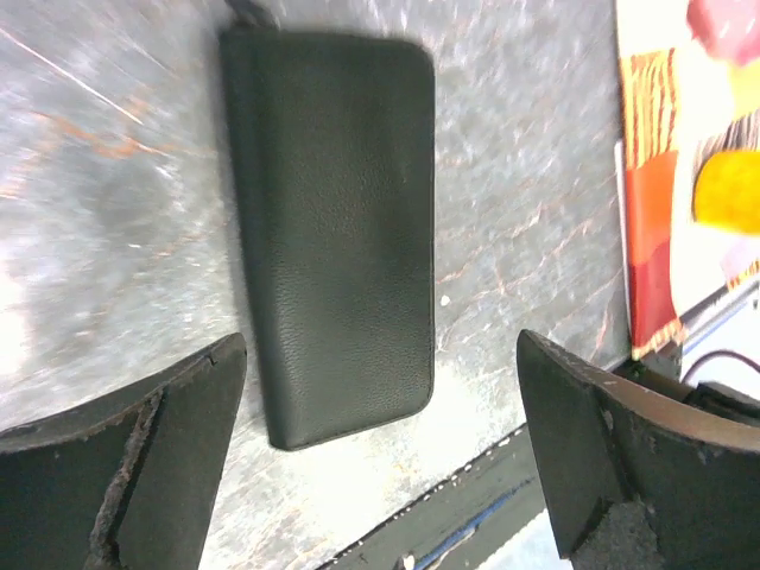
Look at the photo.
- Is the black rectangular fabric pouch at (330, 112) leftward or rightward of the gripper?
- left
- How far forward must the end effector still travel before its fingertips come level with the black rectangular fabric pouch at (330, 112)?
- 5.2in
